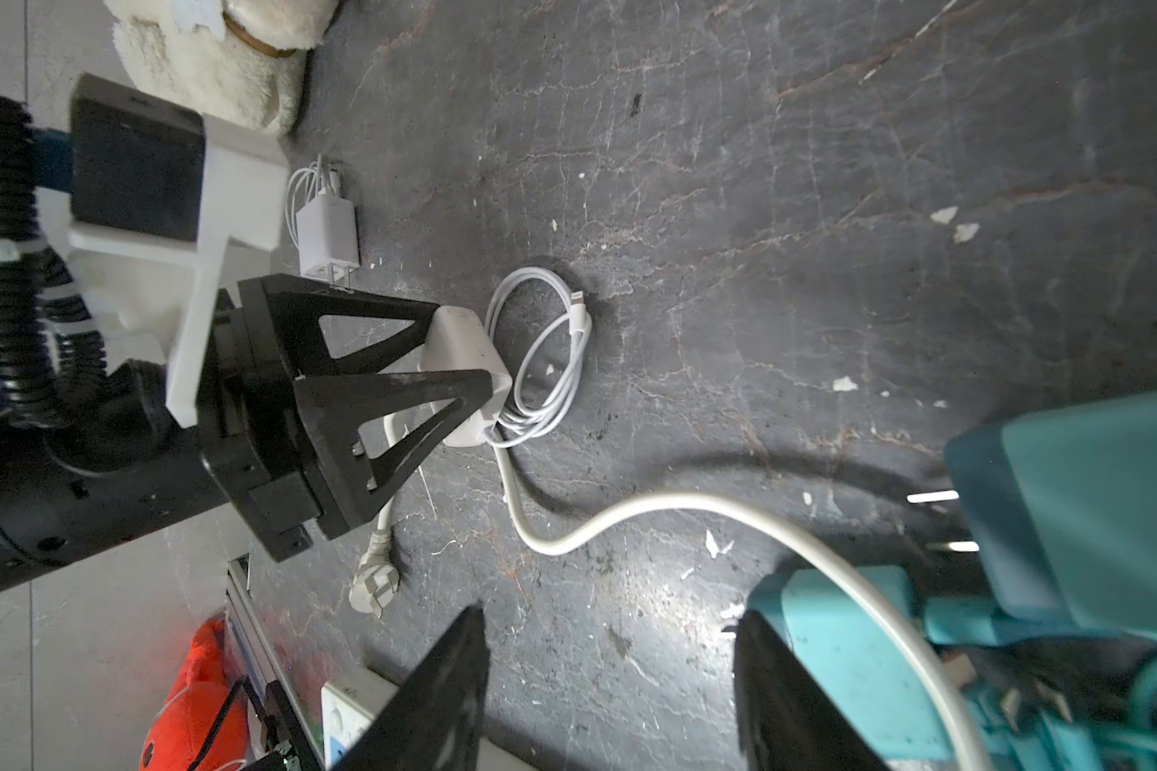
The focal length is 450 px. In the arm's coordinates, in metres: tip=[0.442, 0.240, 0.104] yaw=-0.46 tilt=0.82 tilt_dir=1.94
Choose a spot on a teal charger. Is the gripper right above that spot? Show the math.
Teal charger: pixel (1142, 505)
Where the gripper would land: (757, 526)
Gap right in the picture ~ 0.087 m
Gap up in the picture ~ 0.027 m
Picture right, in the arm's axes = (cos(yaw), sin(yaw)) = (cos(-0.46), sin(-0.46)) = (0.896, -0.444)
Picture up, in the arm's axes = (-sin(yaw), cos(yaw)) = (0.444, 0.896)
Move = gap right * picture right + gap up * picture up = 0.087 * (0.896, -0.444) + 0.027 * (0.444, 0.896) = (0.090, -0.014) m
Goal = tip + move = (0.442, 0.240) + (0.090, -0.014) = (0.532, 0.226) m
Length of the move = sqrt(0.090**2 + (-0.014)**2) = 0.091 m
Lined up (within 0.02 m)? 0.091 >= 0.02, so no
